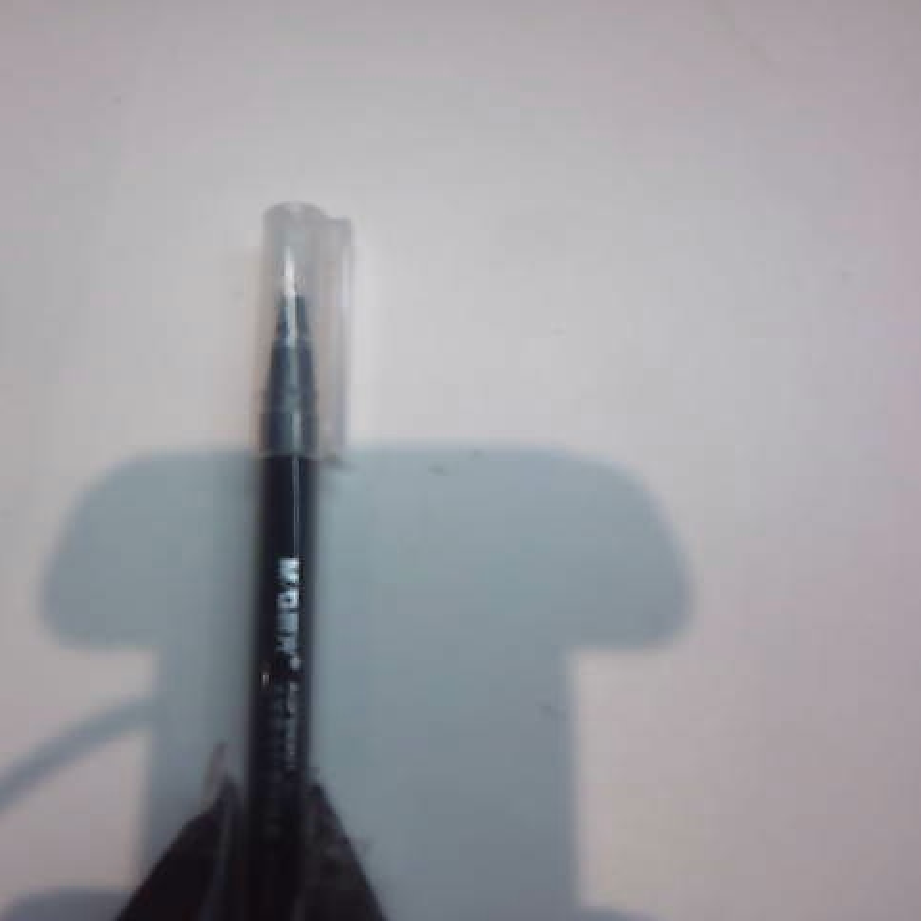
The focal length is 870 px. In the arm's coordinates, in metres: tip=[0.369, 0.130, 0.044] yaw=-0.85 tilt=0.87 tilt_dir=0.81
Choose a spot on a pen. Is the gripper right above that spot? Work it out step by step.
Pen: at (288, 499)
Spot straight below the gripper: (279, 793)
Gap right in the picture ≈ 0.000 m
Gap up in the picture ≈ 0.036 m
Picture right, in the arm's axes = (cos(yaw), sin(yaw)) = (cos(-0.85), sin(-0.85)) = (0.660, -0.751)
Picture up, in the arm's axes = (-sin(yaw), cos(yaw)) = (0.751, 0.660)
Move = gap right * picture right + gap up * picture up = 0.000 * (0.660, -0.751) + 0.036 * (0.751, 0.660) = (0.027, 0.024) m
New position = tip + move = (0.369, 0.130) + (0.027, 0.024) = (0.396, 0.154) m
Length of the move = sqrt(0.027^2 + 0.024^2) = 0.036 m
Lined up (within 0.02 m)? 0.036 >= 0.02, so no
